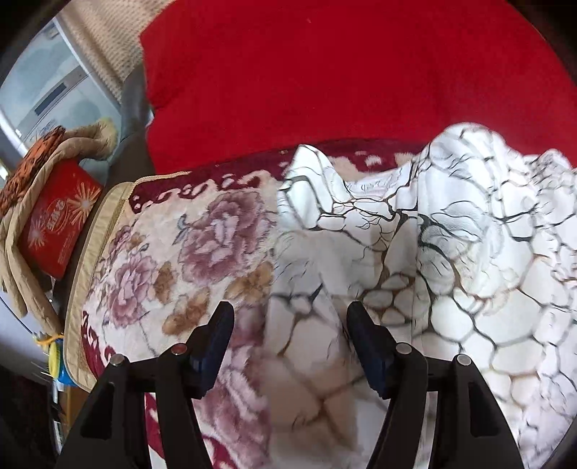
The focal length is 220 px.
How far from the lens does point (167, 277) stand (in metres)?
0.261

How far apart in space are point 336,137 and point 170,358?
32.8 cm

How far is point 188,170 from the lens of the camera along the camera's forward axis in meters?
0.426

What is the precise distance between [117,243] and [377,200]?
0.514 metres

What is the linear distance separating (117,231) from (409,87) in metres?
0.664

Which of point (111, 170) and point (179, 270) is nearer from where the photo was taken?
point (179, 270)

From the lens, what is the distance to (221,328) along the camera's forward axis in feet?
0.307

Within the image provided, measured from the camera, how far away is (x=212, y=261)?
242 millimetres

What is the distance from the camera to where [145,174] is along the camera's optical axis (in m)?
0.494

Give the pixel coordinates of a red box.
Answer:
(57, 220)

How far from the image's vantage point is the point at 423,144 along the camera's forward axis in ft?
0.729

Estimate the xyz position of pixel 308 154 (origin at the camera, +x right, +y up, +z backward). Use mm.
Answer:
(16, 74, -161)

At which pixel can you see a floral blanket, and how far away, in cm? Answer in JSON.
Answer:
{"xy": [173, 259], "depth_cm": 27.5}

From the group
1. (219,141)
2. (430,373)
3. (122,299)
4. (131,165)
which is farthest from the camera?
(131,165)

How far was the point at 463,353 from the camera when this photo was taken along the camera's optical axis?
0.087m

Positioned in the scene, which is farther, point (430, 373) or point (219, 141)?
point (219, 141)

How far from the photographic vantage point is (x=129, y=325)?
9.41 inches

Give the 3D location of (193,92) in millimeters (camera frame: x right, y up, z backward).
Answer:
(-205, 338, -359)
